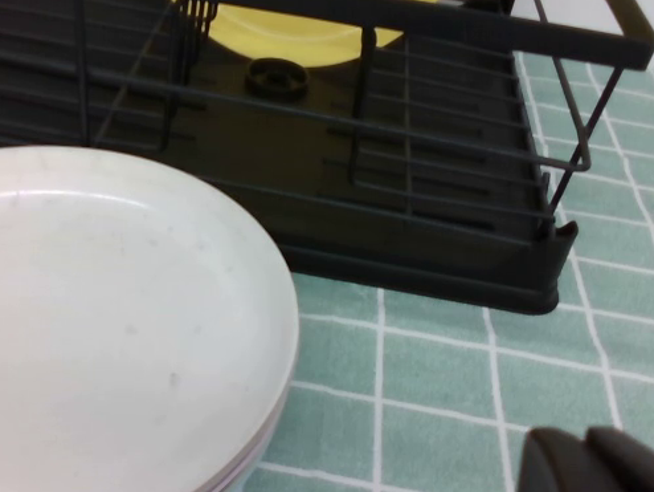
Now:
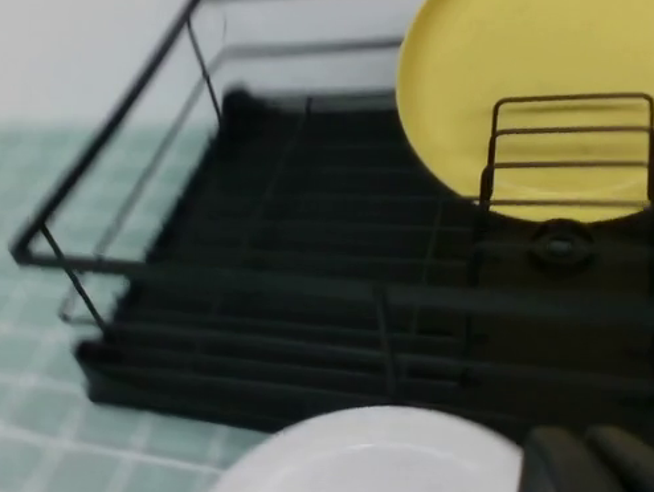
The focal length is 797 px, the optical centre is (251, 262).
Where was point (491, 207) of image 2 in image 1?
[211, 32]
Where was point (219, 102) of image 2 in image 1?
out of view
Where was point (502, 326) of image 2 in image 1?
[210, 131]
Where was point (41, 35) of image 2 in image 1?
out of view
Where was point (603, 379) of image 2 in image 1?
[302, 179]
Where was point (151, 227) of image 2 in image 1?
out of view
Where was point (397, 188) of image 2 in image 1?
[118, 16]
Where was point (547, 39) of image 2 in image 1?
out of view
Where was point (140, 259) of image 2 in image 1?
out of view
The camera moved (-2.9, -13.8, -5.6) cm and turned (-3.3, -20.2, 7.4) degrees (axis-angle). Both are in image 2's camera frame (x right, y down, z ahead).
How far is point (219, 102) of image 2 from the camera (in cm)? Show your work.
Match in image 1: out of view, so can't triangulate
Depth by eye: about 70.5 cm
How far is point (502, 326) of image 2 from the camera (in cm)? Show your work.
Match in image 1: (210, 131)
Lens distortion: small
Without the rotation = (210, 131) rotated by (3.3, 20.2, -7.4) degrees = (478, 64)
Parallax in y = 64 - 326 = -262 px
Pixels from centre = 64 - 262 = -198 px
Depth = (focal length * move down - pixels from centre * move ahead) / parallax = (797 * (-13.8) - (-198) * (-5.6)) / (-262) = (-10998.6 - 1108.8) / (-262) = -12107.4 / (-262) = 46.2 cm
